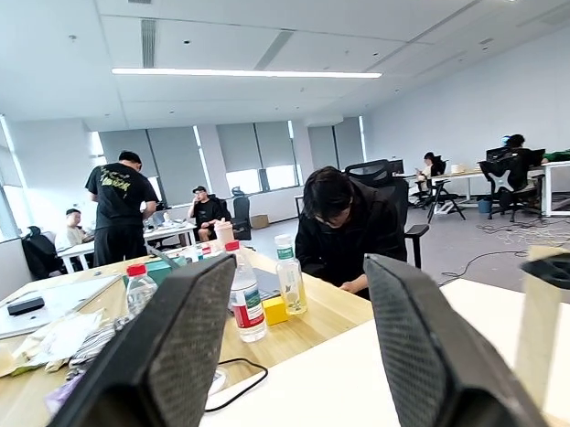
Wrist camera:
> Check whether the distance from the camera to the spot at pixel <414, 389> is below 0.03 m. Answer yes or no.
No
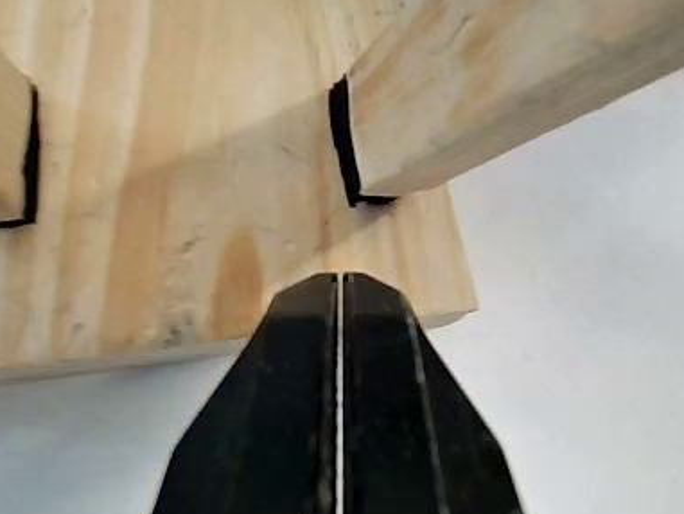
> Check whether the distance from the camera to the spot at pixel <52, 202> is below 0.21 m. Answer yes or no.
Yes
